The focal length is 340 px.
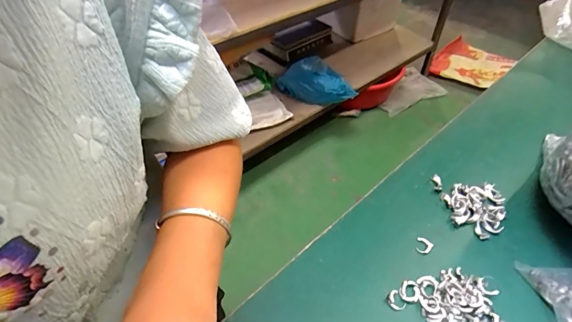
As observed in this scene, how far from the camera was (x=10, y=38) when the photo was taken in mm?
148

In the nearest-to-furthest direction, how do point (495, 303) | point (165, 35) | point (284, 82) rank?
point (165, 35) < point (495, 303) < point (284, 82)

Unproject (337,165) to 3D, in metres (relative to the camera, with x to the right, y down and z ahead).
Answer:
(0.193, 0.019, 1.296)

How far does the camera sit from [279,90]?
135.9 cm

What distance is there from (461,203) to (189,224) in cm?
23.6

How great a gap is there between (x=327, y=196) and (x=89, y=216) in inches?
42.45

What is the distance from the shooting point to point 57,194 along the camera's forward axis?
166 mm

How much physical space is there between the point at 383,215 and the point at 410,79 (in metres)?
1.477

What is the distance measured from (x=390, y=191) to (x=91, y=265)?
0.252m

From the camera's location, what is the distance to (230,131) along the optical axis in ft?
1.007

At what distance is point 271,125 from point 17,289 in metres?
0.999

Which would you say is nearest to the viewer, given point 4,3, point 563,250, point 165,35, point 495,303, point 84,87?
point 4,3

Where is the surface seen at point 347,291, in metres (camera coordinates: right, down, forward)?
(0.047, 0.099, 0.262)

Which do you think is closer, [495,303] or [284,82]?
[495,303]

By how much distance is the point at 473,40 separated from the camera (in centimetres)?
184.1

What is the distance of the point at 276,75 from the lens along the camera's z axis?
1.478 metres

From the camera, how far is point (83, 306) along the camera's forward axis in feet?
0.719

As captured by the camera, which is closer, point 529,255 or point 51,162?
point 51,162

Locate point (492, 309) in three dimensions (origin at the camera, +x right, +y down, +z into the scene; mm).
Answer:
(149, 107, 248)

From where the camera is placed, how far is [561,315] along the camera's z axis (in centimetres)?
24.6

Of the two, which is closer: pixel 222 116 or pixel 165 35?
pixel 165 35

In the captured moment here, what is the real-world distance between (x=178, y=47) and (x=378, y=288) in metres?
0.222

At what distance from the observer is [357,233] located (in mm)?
297
